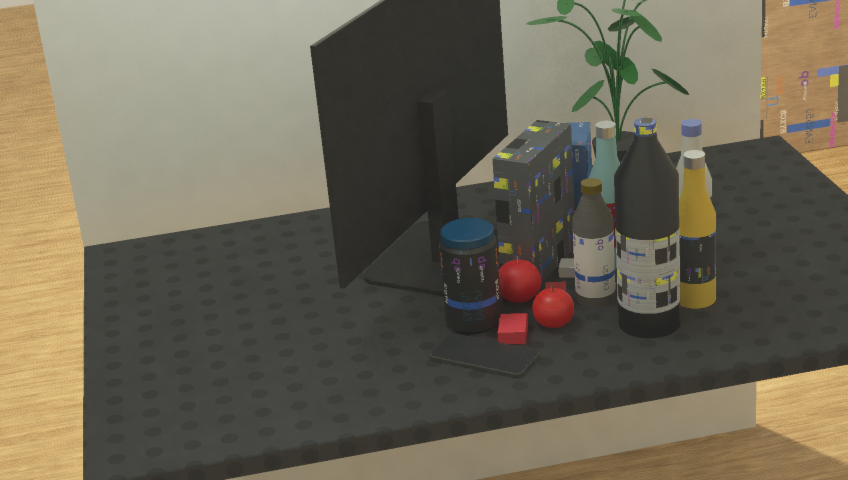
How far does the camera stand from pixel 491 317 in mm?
2175

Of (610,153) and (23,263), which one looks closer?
(610,153)

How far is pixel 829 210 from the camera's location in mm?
2446

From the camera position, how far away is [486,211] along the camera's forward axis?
8.375ft

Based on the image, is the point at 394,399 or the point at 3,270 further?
the point at 3,270

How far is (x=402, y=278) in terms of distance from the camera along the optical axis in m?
2.34

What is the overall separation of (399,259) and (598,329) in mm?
383

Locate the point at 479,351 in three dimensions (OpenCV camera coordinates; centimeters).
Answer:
(7.8, 15.7, 212.1)

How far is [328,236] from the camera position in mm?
2517

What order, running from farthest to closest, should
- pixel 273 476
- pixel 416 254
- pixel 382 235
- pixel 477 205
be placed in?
pixel 273 476
pixel 477 205
pixel 416 254
pixel 382 235

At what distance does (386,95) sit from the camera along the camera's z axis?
7.127ft

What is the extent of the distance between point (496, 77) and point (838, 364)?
2.524 feet

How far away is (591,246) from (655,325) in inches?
5.94

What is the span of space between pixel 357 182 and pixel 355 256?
0.11 m

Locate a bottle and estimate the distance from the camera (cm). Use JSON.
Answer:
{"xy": [696, 236], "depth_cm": 214.4}

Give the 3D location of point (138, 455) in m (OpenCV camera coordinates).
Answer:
(-0.373, 0.281, 1.971)

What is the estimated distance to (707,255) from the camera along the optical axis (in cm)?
216.1

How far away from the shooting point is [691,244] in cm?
215.1
